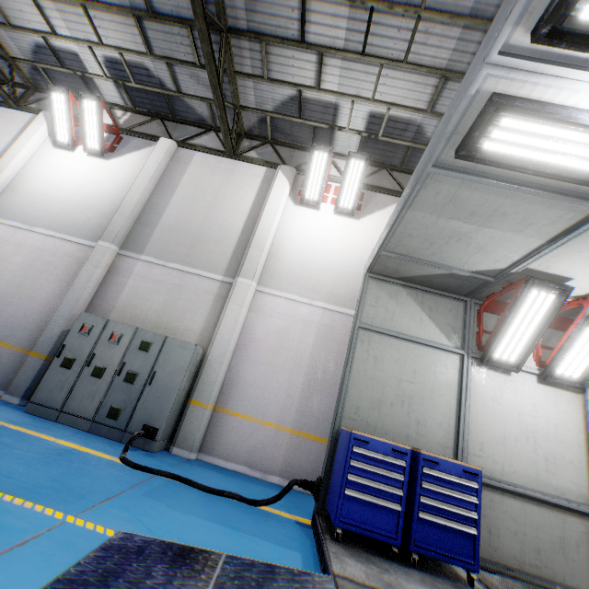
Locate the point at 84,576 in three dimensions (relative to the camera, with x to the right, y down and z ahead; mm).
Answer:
(-1460, 1959, 2045)

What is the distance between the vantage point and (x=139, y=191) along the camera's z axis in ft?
27.6

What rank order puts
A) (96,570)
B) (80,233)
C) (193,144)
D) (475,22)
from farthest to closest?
(193,144)
(80,233)
(475,22)
(96,570)

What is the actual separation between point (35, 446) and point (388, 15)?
9851 mm

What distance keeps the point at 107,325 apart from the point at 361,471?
19.5 feet

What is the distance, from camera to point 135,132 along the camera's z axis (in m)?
9.52

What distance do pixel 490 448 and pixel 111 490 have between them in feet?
17.7

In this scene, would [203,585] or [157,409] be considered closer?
[203,585]

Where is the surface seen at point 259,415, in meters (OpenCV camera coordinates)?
(-0.77, 2.69, 6.54)

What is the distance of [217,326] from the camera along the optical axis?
23.2 ft

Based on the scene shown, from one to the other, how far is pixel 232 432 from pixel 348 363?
10.6 feet

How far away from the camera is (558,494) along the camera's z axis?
4422 millimetres

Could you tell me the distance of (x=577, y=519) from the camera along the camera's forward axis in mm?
4316

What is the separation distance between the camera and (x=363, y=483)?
3.62 meters

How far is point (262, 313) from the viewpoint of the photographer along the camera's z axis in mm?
7402

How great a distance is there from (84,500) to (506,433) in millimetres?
5857

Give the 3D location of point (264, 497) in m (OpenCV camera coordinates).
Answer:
(-0.51, 3.44, 4.99)

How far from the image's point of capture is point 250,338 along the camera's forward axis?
7.17 m

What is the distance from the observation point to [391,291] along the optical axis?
5.58 m

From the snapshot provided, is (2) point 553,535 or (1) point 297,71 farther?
(1) point 297,71

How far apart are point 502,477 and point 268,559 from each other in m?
3.73

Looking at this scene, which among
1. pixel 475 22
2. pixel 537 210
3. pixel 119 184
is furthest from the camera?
pixel 119 184

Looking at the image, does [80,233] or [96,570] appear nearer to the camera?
[96,570]
